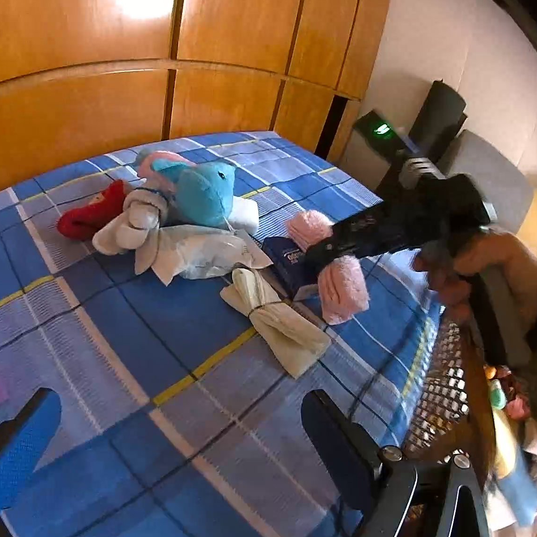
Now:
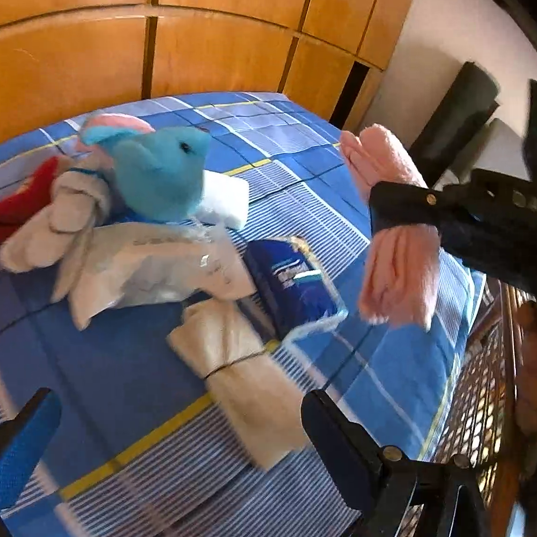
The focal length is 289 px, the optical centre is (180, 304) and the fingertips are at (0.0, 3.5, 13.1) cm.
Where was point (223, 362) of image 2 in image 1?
[259, 304]
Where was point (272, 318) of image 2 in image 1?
[285, 284]
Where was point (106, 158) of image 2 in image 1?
[165, 181]
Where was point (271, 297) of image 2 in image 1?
[284, 271]
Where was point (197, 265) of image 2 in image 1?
[234, 249]
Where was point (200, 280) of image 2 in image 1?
[237, 257]
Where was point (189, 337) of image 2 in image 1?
[234, 290]
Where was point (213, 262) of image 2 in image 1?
[244, 247]
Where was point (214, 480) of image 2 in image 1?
[262, 384]
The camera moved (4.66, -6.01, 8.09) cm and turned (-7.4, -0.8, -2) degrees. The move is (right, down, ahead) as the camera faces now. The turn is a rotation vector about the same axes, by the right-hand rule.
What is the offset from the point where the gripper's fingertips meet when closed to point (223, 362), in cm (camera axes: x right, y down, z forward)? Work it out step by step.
Same point in image 1: (259, 304)
Lens distortion: small
Without the rotation = (259, 304) rotated by (7.4, 0.8, 2) degrees = (265, 269)
Parallax in y = 269 - 362 = -93 px
Pixels from centre = 269 - 304 = -35 px
Depth = (focal length * move down - pixels from centre * move ahead) / parallax = (289 * (-6.01) - (-35) * 8.09) / (-93) = (-1736.89 - (-283.15)) / (-93) = -1453.74 / (-93) = 15.6 cm
Right of the camera = (x - centre x) * depth / focal length = (223 - 180) * 15.6 / 289 = 2.3 cm
Down from the camera = (y - centre y) * depth / focal length = (362 - 304) * 15.6 / 289 = 3.1 cm
Offset = (right, down, depth) - fingertips = (2.3, 3.1, 15.6) - (0.0, 3.5, 13.1) = (2.3, -0.4, 2.5) cm
Would closing now pinch that exact spot? no
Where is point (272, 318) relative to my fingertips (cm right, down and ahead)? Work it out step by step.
Same point in image 1: (285, 284)
Lens distortion: small
Without the rotation = (285, 284) rotated by (7.4, 0.8, 2) degrees = (293, 250)
Parallax in y = 250 - 318 = -68 px
Pixels from centre = 250 - 304 = -54 px
Depth = (focal length * move down - pixels from centre * move ahead) / parallax = (289 * (-6.01) - (-54) * 8.09) / (-68) = (-1736.89 - (-436.86)) / (-68) = -1300.03 / (-68) = 19.1 cm
Right of the camera ~ 6.3 cm
Down from the camera ~ 0.9 cm
Offset = (right, down, depth) - fingertips = (6.3, 0.9, 19.1) - (0.0, 3.5, 13.1) = (6.3, -2.6, 6.0) cm
Would closing now pinch that exact spot? no
